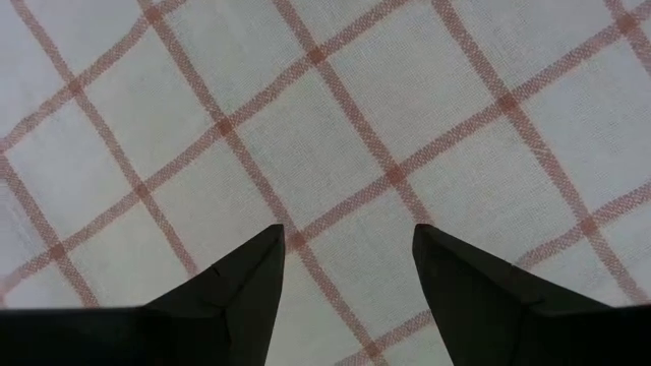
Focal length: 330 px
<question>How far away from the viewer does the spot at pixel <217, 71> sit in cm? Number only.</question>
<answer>16</answer>
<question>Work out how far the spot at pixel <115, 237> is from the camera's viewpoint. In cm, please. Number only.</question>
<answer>17</answer>
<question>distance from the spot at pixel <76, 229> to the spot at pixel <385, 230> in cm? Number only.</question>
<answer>16</answer>
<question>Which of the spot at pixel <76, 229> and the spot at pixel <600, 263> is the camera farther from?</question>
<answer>spot at pixel <76, 229></answer>
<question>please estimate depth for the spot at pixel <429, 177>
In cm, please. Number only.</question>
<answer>15</answer>
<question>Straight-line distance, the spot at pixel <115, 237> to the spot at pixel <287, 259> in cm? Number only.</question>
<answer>9</answer>
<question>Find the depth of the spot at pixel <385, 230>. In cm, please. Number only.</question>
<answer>15</answer>
